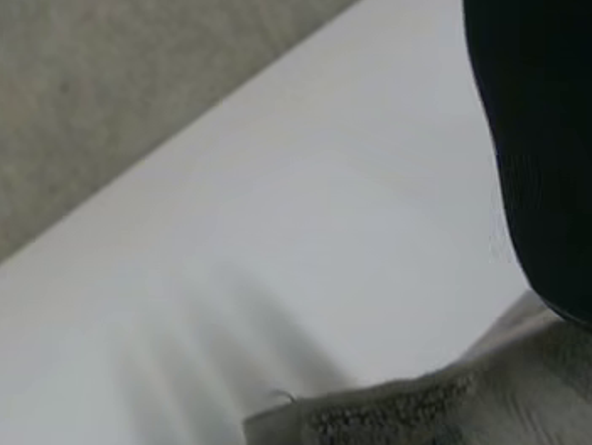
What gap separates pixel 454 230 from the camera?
14.79 inches

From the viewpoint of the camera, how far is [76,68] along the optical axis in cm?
59.6

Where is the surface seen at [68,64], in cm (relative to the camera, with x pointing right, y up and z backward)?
(-21.2, 14.7, -59.1)

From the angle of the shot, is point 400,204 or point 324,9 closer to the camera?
point 400,204

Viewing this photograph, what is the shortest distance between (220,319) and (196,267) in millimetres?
65

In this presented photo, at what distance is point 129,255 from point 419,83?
0.858 feet

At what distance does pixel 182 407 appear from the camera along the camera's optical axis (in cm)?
36.4

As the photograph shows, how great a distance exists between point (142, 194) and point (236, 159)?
10.0cm

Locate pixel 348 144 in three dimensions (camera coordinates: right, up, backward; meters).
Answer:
(0.037, 0.058, -0.491)

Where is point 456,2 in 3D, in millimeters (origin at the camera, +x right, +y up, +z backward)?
(140, 195, -592)

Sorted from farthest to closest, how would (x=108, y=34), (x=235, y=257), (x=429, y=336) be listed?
(x=108, y=34)
(x=235, y=257)
(x=429, y=336)

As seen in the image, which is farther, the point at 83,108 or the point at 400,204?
the point at 83,108

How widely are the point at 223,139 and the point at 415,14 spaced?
20.9 cm

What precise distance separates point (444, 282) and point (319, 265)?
8.0 cm

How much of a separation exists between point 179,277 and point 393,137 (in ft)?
0.59

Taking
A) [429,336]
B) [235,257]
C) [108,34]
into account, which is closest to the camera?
[429,336]

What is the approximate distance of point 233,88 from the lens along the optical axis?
670 millimetres

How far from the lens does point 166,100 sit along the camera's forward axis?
64.5 cm

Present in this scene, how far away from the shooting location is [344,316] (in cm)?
36.1

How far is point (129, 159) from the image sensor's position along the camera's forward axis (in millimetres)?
645

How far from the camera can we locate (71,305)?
1.637 feet

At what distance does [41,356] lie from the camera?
0.47 meters
